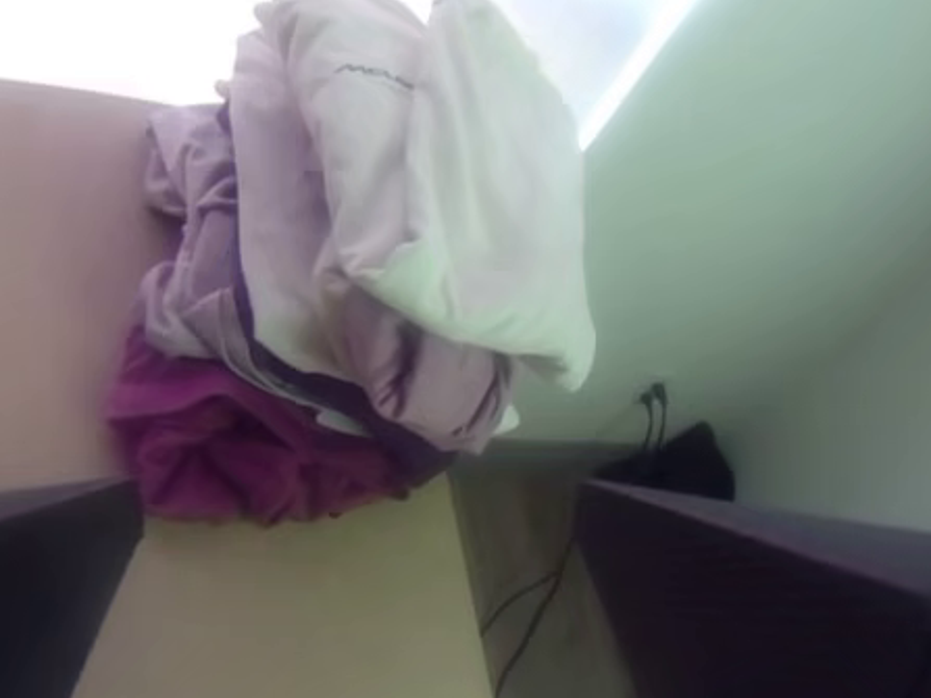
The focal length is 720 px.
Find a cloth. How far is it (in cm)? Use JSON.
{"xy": [234, 457], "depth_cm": 38.2}
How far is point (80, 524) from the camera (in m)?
0.086
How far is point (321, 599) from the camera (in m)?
0.379
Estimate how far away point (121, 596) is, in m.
0.336
